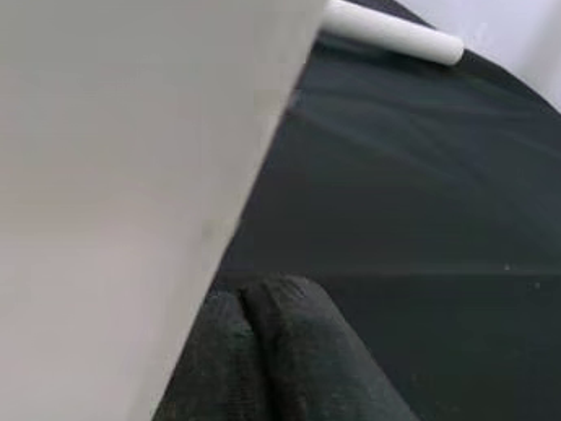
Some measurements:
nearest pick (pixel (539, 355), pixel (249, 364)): Pixel (249, 364)
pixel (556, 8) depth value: 0.763 metres
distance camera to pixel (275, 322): 0.076 metres
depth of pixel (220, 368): 0.069 metres
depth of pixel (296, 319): 0.076 metres
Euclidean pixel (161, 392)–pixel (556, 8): 0.802 metres
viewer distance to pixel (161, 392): 0.061 metres
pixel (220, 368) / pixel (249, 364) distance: 0.004 metres
